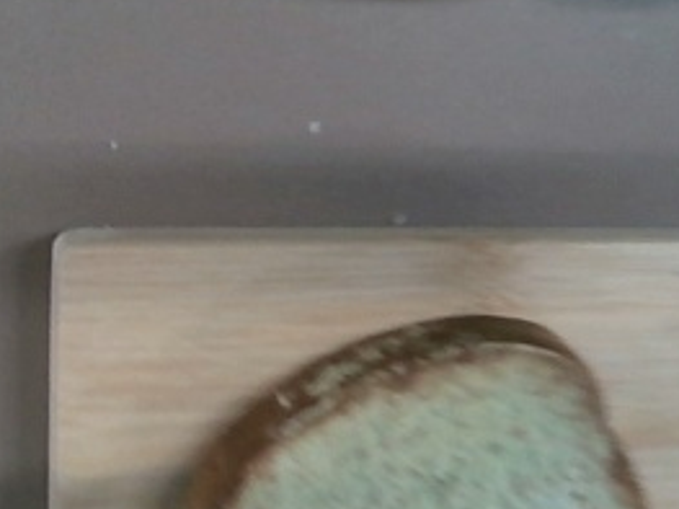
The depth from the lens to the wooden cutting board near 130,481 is 22cm.
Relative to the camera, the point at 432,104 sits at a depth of 24cm.
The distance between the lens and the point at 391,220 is 24cm.
